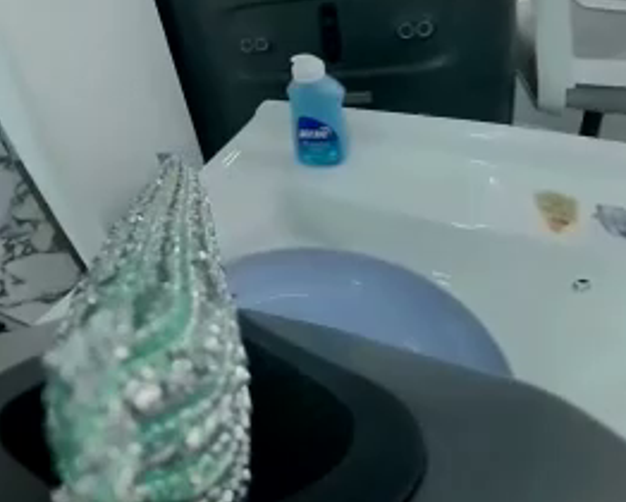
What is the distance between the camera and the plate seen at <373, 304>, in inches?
approximately 11.0 in
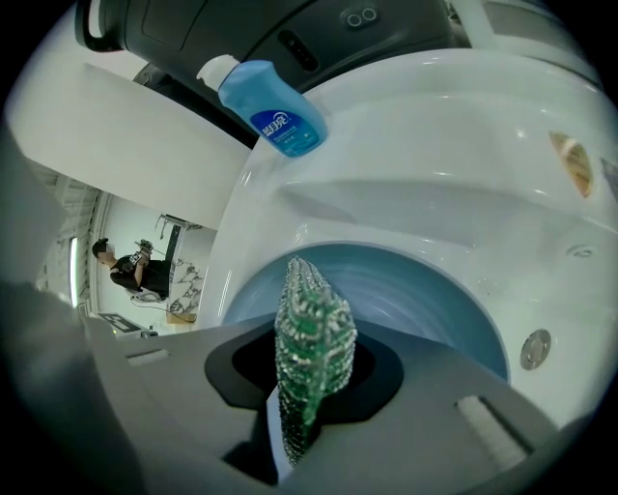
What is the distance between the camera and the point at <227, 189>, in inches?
approximately 13.1 in
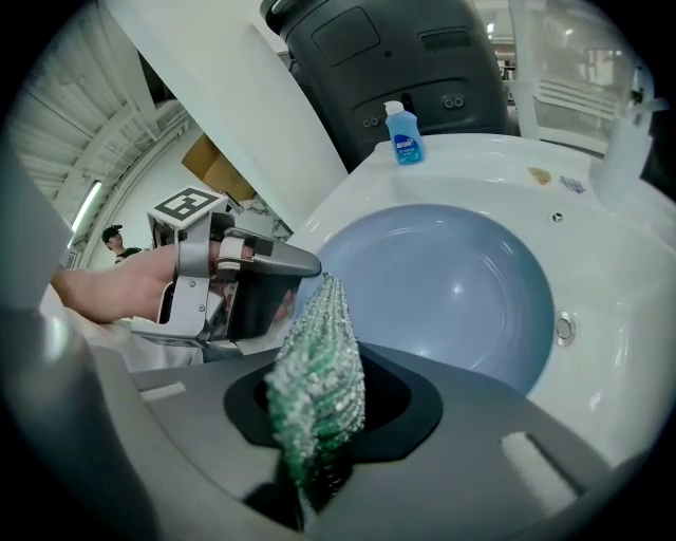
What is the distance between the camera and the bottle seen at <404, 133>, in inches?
approximately 8.3 in
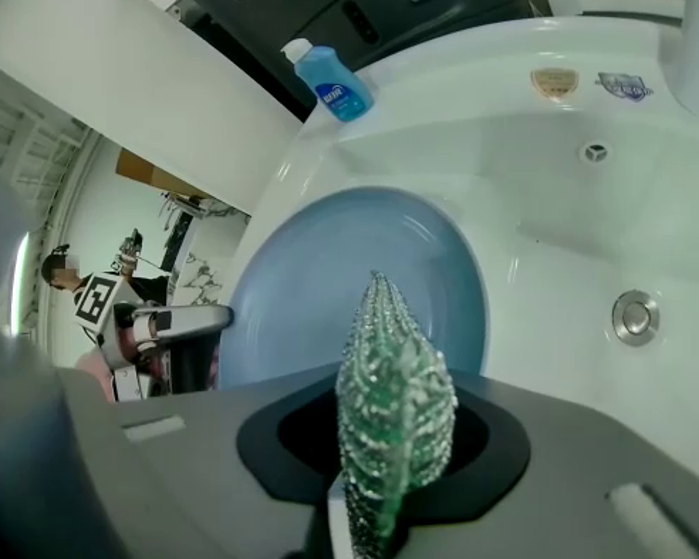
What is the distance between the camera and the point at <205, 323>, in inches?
approximately 8.0 in
